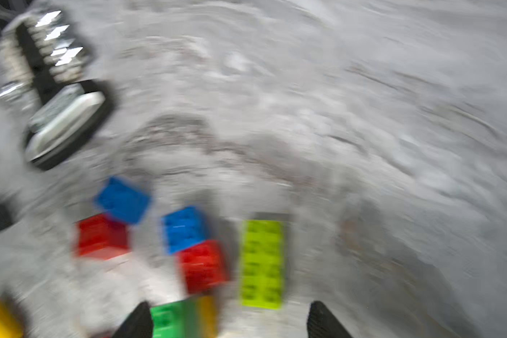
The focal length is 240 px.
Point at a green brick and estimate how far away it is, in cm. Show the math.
Pixel: (262, 244)
Edges: (242, 263), (283, 264)
Span in the image = sqrt((283 - 242)**2 + (264 - 263)**2) = 41 px
True span ~ 3.4 cm
Distance = focal length * true span / span in the image = 240 * 3.4 / 41 = 19.9 cm
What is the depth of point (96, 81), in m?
0.321
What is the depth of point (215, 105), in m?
0.287
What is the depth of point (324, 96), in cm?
25.8
